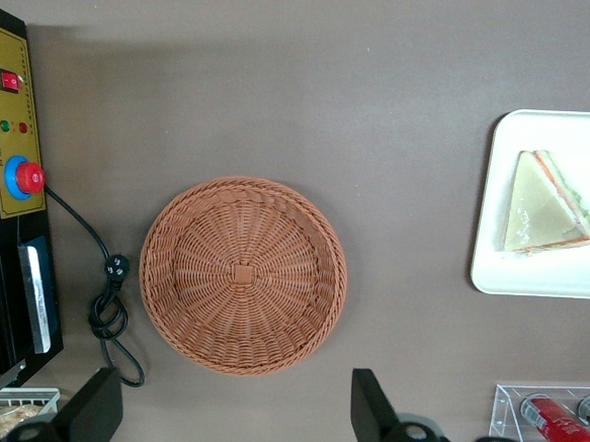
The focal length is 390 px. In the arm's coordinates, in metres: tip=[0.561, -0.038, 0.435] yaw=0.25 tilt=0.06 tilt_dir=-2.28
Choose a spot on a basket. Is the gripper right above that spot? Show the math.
Basket: at (244, 272)
Going straight down, the gripper lands at: (272, 227)
Gap right in the image ~ -0.041 m
Gap up in the image ~ -0.069 m
Image right, in the arm's axes = (cos(yaw), sin(yaw)) = (cos(0.25), sin(0.25)) = (0.969, 0.247)
Image up, in the arm's axes = (-sin(yaw), cos(yaw)) = (-0.247, 0.969)
Move = gap right * image right + gap up * image up = -0.041 * (0.969, 0.247) + (-0.069) * (-0.247, 0.969) = (-0.023, -0.077) m
Goal = tip + move = (0.561, -0.038) + (-0.023, -0.077) = (0.538, -0.115) m
Length of the move = sqrt((-0.023)**2 + (-0.077)**2) = 0.080 m
Lined up (within 0.02 m)? 0.080 >= 0.02, so no
